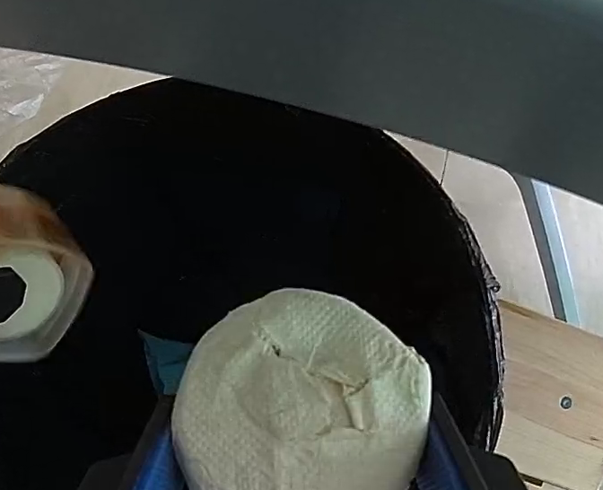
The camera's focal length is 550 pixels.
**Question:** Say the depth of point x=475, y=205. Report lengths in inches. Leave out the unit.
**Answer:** 33.2

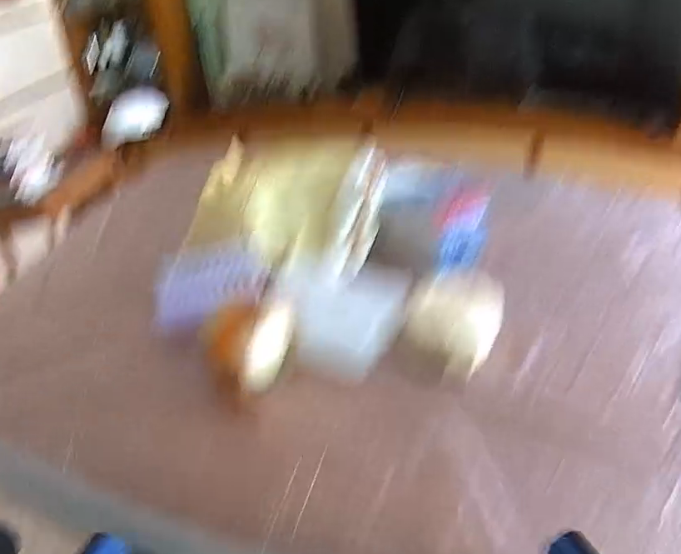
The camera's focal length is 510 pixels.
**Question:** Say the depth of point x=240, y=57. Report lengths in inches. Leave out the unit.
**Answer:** 82.5

